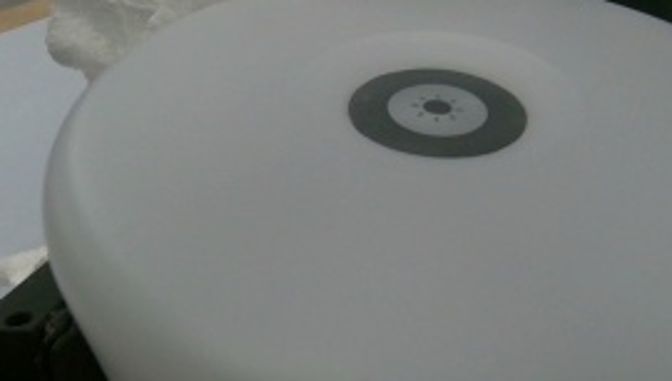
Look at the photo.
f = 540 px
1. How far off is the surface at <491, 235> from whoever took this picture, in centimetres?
6.5 cm.
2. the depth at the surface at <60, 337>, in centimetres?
7.5 cm.
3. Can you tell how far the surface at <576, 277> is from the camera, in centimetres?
6.0 cm.
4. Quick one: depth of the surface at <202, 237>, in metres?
0.066 m.
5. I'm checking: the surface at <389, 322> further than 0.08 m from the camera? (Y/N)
N.
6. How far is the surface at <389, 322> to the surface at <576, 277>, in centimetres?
2.2 cm.
